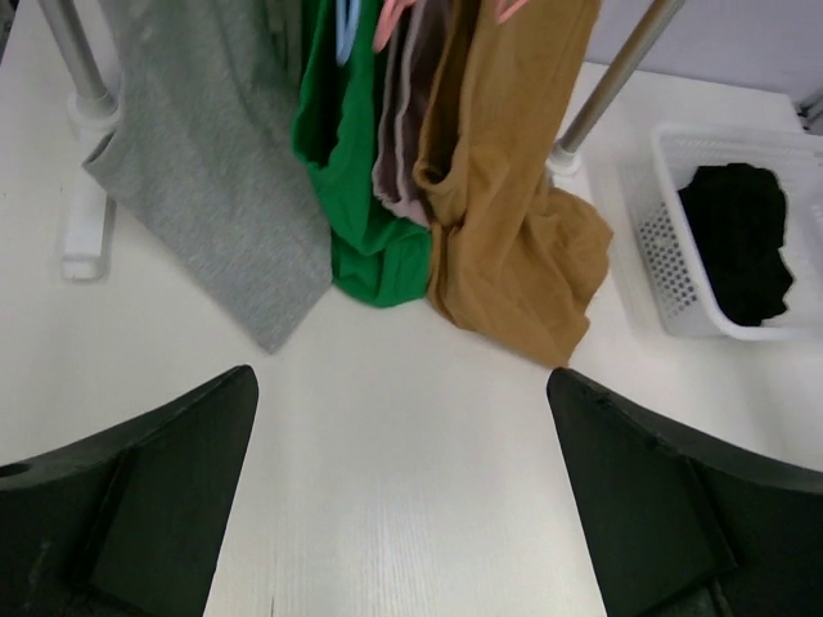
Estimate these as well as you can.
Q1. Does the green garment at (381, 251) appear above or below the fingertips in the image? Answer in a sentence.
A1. In the image, the green garment at (381, 251) is above the fingertips.

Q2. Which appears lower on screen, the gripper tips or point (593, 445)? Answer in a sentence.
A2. In the photo, point (593, 445) appears lower than the gripper tips.

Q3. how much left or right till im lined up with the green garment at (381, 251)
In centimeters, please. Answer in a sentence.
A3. The left/right gap between the gripper fingers and the green garment at (381, 251) measures 3.2 cm to the left.

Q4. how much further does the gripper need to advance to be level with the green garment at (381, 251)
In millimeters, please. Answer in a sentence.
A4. Along the gripper's pointing direction, the green garment at (381, 251) lies ahead of the fingertips by 284 mm.

